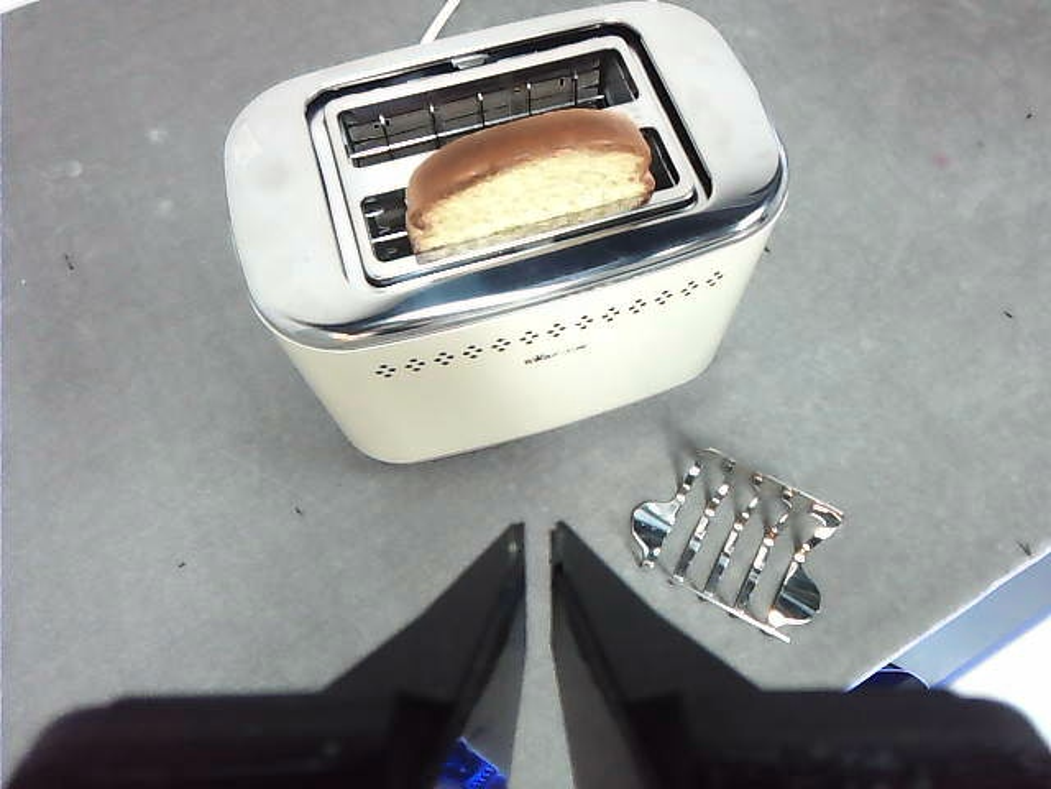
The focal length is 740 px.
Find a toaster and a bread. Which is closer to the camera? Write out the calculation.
Toaster: pixel (486, 344), depth ~ 32.6 cm
Bread: pixel (527, 176), depth ~ 29.3 cm
Depths: 29.3 < 32.6
Closer to the camera: bread
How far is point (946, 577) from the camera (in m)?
0.44
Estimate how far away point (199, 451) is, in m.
0.48
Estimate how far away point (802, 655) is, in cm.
42.2
